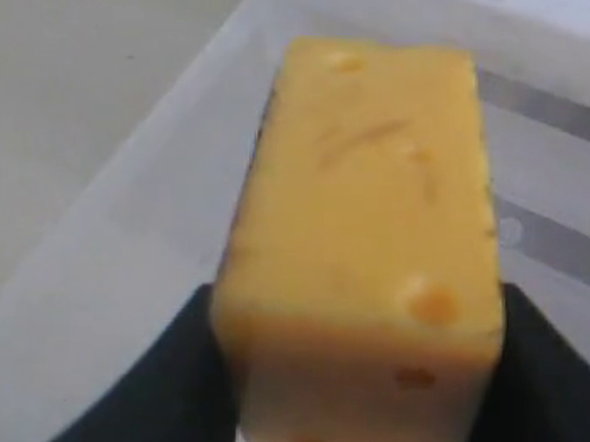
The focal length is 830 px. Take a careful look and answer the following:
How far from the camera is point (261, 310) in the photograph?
95 millimetres

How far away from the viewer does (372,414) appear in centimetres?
10.4

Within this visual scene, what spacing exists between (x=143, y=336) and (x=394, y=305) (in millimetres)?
318

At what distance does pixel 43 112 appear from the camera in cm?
50.4

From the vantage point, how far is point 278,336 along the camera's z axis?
9.6cm

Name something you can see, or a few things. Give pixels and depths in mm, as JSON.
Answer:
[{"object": "yellow sponge", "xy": [361, 243], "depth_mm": 100}]

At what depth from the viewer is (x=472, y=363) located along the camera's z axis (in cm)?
9.4

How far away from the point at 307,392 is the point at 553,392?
2.9cm

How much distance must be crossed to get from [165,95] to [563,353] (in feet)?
1.39

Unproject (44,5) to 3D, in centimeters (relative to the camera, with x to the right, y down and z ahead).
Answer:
(-16.8, -14.6, 56.9)

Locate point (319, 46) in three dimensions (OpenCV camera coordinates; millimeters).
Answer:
(4, -27, 129)

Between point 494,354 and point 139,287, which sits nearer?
point 494,354

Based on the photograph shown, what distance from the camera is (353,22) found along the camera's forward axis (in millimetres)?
180

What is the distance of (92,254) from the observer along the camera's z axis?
1.421 feet

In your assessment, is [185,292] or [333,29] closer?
[333,29]

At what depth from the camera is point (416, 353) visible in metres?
0.09

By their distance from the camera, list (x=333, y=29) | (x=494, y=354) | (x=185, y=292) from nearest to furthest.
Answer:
1. (x=494, y=354)
2. (x=333, y=29)
3. (x=185, y=292)

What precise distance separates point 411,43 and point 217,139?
30.0cm
